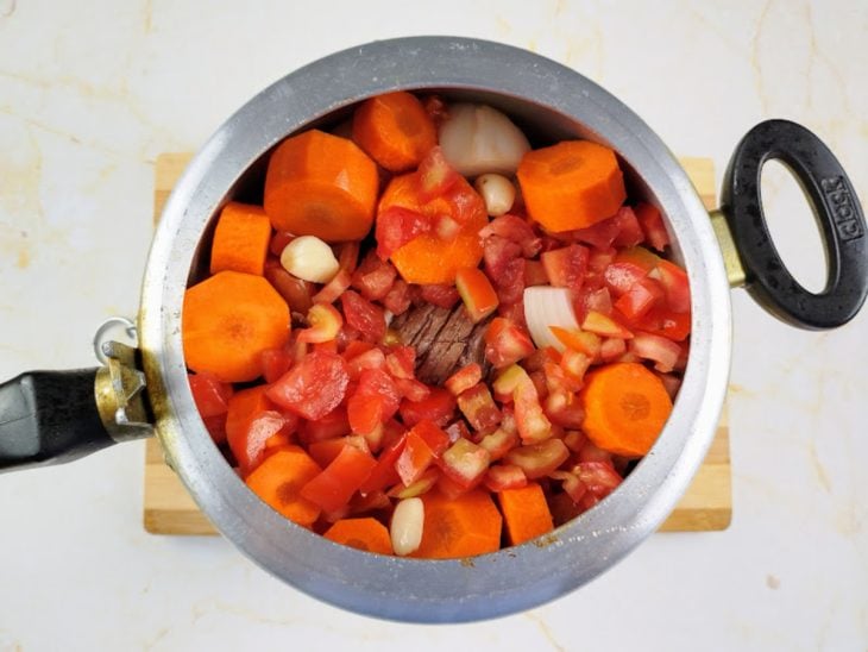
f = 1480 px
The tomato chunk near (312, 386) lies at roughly 566mm from the camera.
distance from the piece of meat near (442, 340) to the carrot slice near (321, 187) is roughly 82mm
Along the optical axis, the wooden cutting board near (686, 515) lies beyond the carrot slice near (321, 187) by 120mm.
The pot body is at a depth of 595mm.
